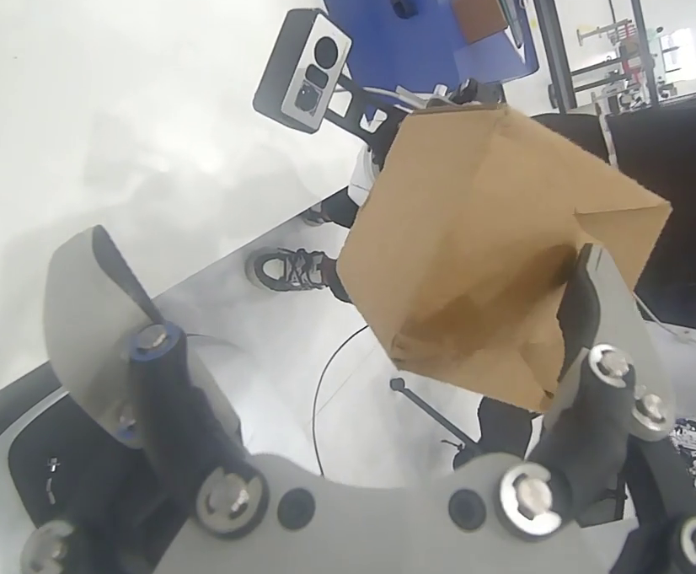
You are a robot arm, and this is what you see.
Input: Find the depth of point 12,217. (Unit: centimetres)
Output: Around 32 cm.
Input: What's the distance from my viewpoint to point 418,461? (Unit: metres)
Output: 1.88 m, roughly.
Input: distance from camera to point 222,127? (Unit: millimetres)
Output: It's 454 mm away.
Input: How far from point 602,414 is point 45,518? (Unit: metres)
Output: It's about 0.81 m.
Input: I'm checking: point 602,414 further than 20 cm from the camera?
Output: no
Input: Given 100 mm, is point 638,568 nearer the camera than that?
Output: yes
